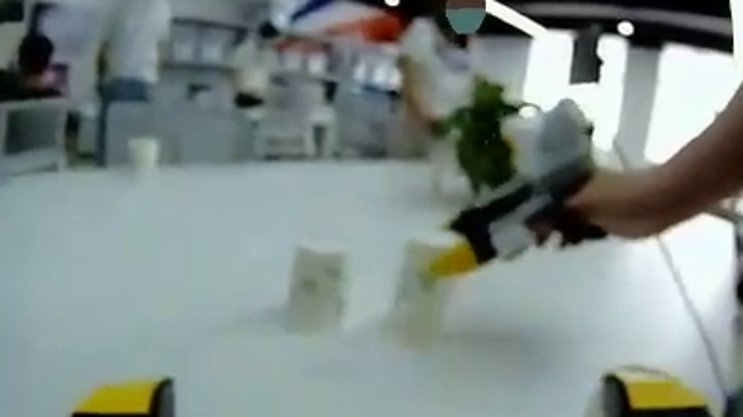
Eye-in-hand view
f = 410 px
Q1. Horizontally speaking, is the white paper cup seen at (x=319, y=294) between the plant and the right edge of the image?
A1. No

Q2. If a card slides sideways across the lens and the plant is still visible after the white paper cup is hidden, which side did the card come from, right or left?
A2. Left

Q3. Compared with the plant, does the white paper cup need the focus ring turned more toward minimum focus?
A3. Yes

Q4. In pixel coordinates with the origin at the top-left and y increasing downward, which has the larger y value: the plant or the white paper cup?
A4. The white paper cup

